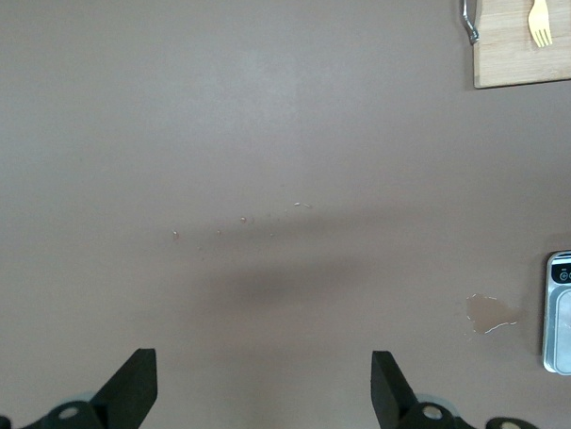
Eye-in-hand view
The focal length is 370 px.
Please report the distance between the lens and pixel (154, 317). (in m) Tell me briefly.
Somewhere near 0.569 metres.
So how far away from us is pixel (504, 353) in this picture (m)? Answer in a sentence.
I'd say 0.592 metres.
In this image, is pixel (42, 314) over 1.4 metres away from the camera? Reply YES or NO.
NO
